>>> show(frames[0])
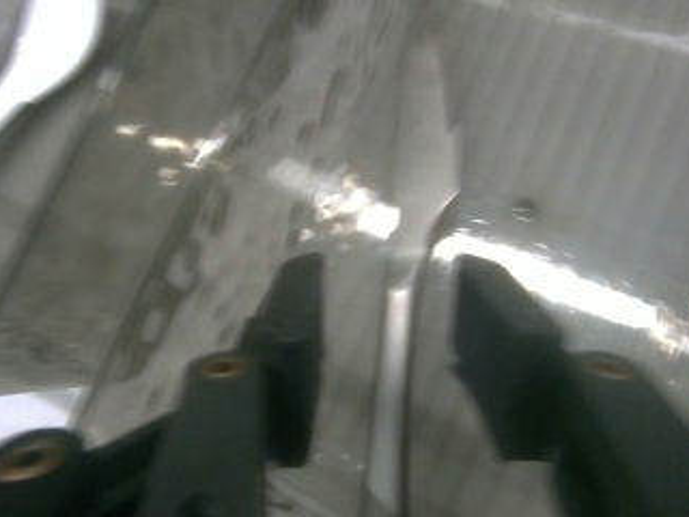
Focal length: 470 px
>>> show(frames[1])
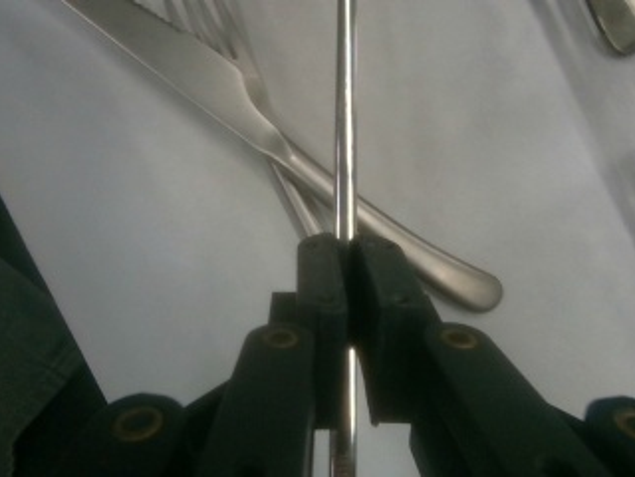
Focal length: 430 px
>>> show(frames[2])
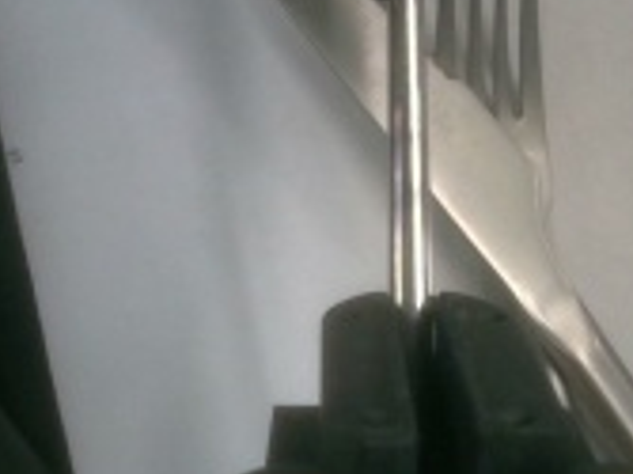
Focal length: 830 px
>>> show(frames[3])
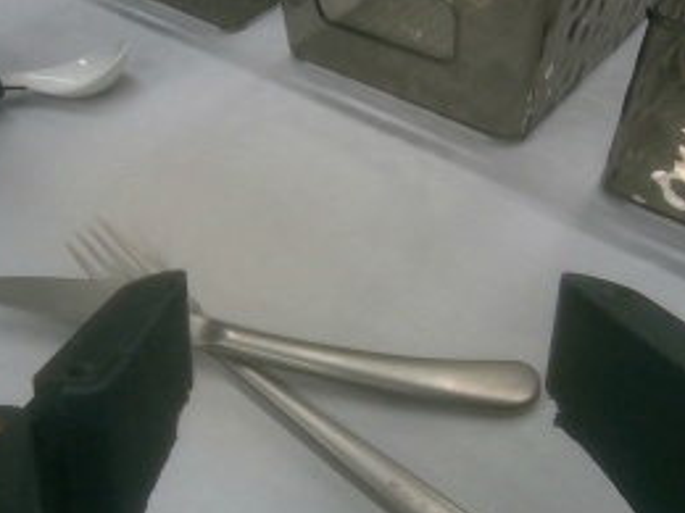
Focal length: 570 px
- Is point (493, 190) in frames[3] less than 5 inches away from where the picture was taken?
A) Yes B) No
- B
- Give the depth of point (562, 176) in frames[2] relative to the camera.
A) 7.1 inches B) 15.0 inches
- A
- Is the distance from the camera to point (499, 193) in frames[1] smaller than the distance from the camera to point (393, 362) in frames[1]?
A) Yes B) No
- B
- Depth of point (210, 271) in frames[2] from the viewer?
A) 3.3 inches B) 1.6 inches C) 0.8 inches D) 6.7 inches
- D
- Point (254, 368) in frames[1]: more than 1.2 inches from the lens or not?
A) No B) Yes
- B
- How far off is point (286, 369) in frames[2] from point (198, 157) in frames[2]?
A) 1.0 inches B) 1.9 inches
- B
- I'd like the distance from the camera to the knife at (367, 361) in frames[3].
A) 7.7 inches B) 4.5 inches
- A
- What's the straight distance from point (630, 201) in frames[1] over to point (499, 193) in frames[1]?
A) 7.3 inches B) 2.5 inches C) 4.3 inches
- B
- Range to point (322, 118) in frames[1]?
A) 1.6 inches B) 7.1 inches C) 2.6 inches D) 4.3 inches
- B
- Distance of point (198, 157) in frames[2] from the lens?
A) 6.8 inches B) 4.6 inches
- A
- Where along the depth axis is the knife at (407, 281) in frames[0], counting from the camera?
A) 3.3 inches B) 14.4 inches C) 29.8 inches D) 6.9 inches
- D
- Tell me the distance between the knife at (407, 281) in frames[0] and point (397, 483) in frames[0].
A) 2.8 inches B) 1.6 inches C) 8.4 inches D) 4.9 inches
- A
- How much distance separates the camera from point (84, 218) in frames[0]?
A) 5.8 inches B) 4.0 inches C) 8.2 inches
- C
